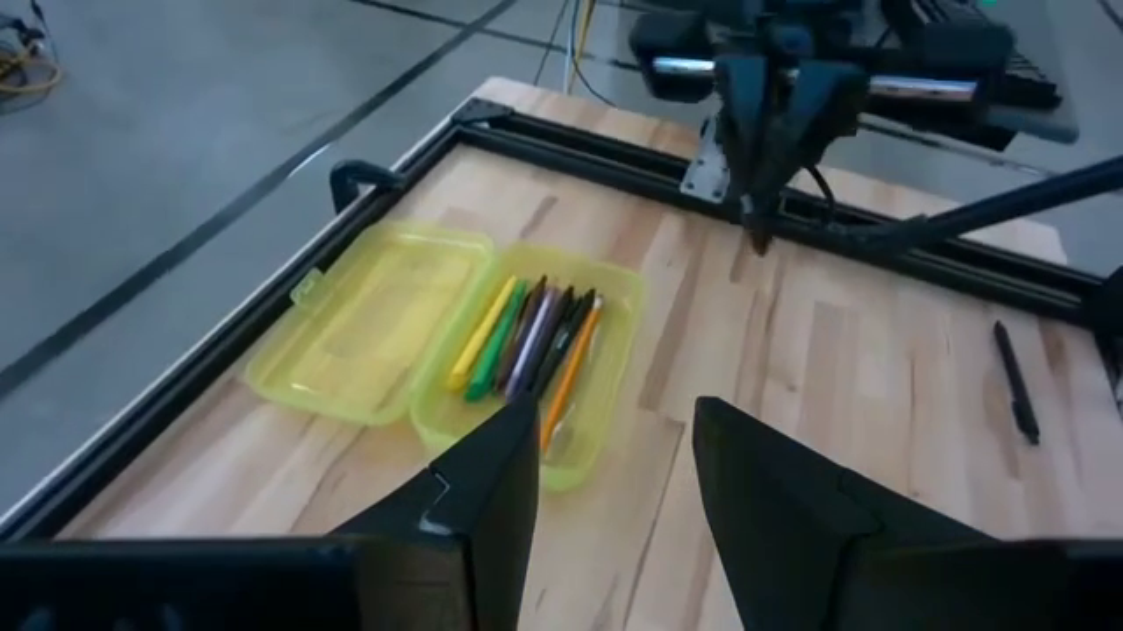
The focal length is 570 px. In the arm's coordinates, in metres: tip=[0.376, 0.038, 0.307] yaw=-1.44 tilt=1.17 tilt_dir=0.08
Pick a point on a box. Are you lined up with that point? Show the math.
Box: pixel (451, 349)
Going straight down, the gripper lands: below the image
Offset right in the image ≈ -0.079 m
Offset up in the image ≈ 0.267 m
Image right, in the arm's axes = (cos(yaw), sin(yaw)) = (cos(-1.44), sin(-1.44)) = (0.130, -0.991)
Image up, in the arm's axes = (-sin(yaw), cos(yaw)) = (0.991, 0.130)
Move = offset right × image right + offset up × image up = -0.079 × (0.130, -0.991) + 0.267 × (0.991, 0.130) = (0.254, 0.113) m
Goal = tip + move = (0.376, 0.038) + (0.254, 0.113) = (0.630, 0.151) m
Length of the move = √(0.254² + 0.113²) = 0.278 m
Lined up (within 0.02 m)? 0.278 ≥ 0.02, so no
